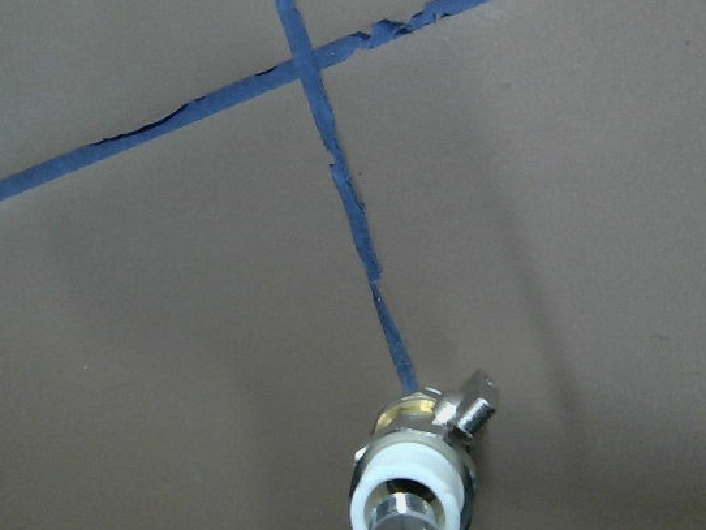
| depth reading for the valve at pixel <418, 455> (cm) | 18.6 |
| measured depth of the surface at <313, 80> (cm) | 27.9 |
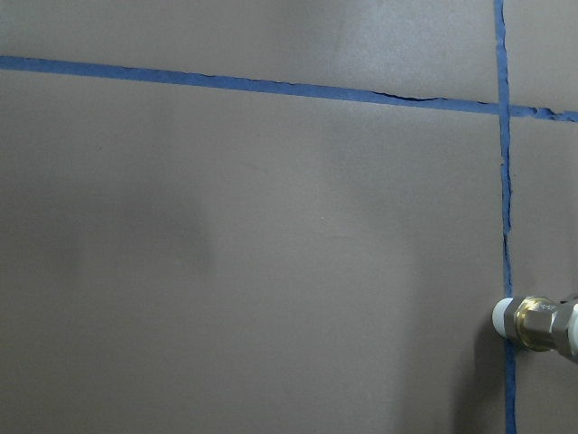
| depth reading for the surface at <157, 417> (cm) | 28.8 |
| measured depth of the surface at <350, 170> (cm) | 32.9 |
